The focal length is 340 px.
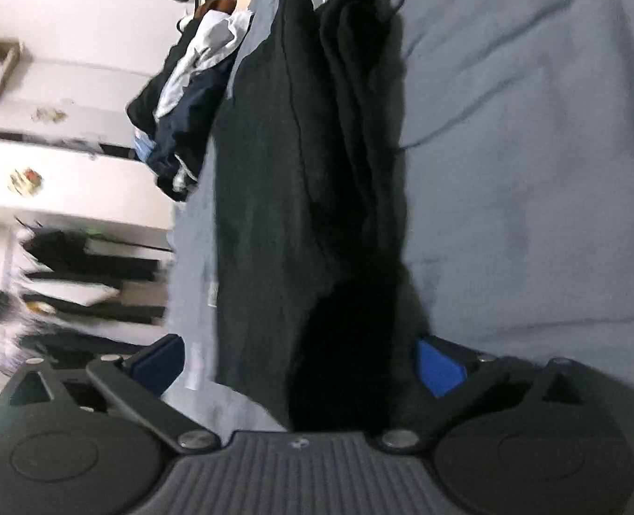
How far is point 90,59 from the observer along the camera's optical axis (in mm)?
1749

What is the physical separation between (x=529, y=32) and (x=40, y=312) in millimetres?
2270

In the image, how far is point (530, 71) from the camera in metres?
0.11

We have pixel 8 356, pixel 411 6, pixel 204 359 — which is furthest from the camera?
pixel 8 356

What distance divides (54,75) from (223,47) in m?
2.15

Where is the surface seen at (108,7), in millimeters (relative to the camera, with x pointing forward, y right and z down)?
(1378, -1211, -1490)

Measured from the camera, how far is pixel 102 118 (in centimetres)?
179.3

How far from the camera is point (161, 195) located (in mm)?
1875

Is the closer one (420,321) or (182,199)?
(420,321)

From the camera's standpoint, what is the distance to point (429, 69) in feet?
0.53

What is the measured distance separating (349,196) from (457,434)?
12.5cm

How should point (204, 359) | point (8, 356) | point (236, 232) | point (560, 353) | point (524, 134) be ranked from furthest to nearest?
point (8, 356)
point (204, 359)
point (236, 232)
point (524, 134)
point (560, 353)

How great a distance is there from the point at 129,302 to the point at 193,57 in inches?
71.17

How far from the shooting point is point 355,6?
0.582 feet

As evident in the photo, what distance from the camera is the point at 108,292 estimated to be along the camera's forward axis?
1.70 metres

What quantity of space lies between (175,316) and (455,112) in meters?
0.69

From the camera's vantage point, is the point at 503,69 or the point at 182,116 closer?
the point at 503,69

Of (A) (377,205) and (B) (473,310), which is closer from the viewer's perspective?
(B) (473,310)

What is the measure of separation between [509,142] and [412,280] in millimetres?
77

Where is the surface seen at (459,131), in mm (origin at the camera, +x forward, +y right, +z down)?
(144, 66, -58)

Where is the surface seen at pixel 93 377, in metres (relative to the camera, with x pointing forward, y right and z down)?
(0.070, -0.056, 0.030)

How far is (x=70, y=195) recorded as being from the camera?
1.60 m

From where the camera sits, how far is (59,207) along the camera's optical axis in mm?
1594
